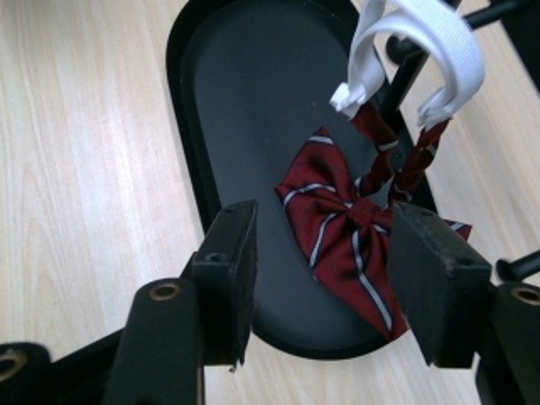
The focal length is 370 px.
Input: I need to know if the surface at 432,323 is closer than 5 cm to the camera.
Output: no
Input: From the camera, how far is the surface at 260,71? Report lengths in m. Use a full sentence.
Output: Looking through the camera, the surface at 260,71 is about 0.300 m away.
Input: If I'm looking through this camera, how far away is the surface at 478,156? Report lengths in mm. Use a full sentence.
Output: From the lens, the surface at 478,156 is about 275 mm away.
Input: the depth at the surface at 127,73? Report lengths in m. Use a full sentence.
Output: Looking through the camera, the surface at 127,73 is about 0.313 m away.
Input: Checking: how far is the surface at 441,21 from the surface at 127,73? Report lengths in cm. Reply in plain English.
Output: Straight-line distance, the surface at 441,21 to the surface at 127,73: 27.8 cm.
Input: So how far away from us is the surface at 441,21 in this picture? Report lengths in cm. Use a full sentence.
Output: The estimated depth of the surface at 441,21 from the camera is 9.7 cm.
